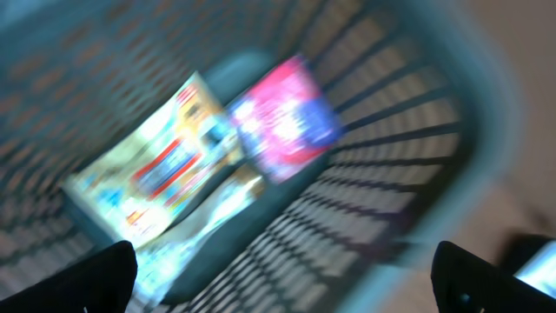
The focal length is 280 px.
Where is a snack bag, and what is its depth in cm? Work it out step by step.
Location: (284, 120)
Edge pixels: (260, 81), (310, 161)
Size in pixels = sqrt((310 - 260)**2 + (161 - 81)**2) = 94 px
Physical size ~ 12.7 cm
Distance = focal length * physical size / size in pixels = 280 * 12.7 / 94 = 37.8 cm
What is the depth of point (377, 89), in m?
0.321
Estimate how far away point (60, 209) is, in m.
0.341
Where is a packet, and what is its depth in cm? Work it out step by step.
Location: (135, 188)
Edge pixels: (95, 221), (224, 115)
Size in pixels = sqrt((224 - 95)**2 + (221 - 115)**2) = 167 px
Physical size ~ 21.3 cm
Distance = focal length * physical size / size in pixels = 280 * 21.3 / 167 = 35.7 cm
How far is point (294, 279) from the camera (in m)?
0.068
